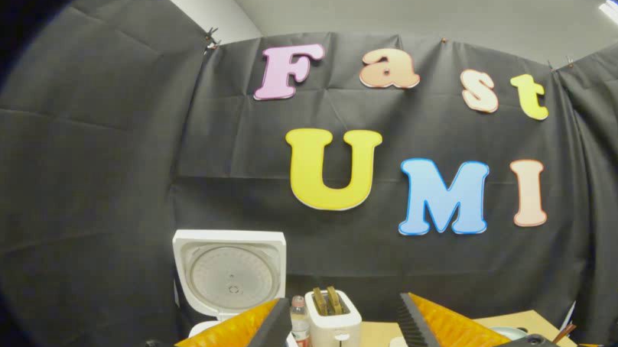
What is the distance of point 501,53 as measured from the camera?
0.86 metres

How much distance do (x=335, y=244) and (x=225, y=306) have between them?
1.645 ft

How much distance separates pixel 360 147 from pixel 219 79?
2.761 feet

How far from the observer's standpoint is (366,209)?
2.940 feet

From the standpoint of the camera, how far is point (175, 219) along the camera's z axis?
101.7cm

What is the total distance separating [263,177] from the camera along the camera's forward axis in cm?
99.8

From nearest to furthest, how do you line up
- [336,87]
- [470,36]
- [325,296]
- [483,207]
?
[325,296] < [483,207] < [336,87] < [470,36]

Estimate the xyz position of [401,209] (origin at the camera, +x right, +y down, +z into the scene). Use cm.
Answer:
(34.8, 15.1, 86.7)

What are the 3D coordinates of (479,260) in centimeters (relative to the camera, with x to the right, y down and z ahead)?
(67.3, 38.7, 74.0)

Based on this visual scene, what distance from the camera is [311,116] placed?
3.321ft

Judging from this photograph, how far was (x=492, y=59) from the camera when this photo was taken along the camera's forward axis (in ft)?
2.85

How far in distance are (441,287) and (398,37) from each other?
4.433 ft

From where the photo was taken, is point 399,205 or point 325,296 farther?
point 399,205

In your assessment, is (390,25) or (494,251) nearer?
(494,251)

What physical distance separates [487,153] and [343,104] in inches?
25.82

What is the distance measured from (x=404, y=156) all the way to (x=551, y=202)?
765 mm

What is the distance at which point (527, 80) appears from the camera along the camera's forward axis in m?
0.79

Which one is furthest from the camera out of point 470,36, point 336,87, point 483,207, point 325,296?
point 470,36

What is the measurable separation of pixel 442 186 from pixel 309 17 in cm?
279.5

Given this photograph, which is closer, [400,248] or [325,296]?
[325,296]

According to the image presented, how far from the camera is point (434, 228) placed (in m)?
0.82

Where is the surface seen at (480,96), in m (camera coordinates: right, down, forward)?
(0.751, -0.422, 0.851)

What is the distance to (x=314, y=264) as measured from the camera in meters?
0.90
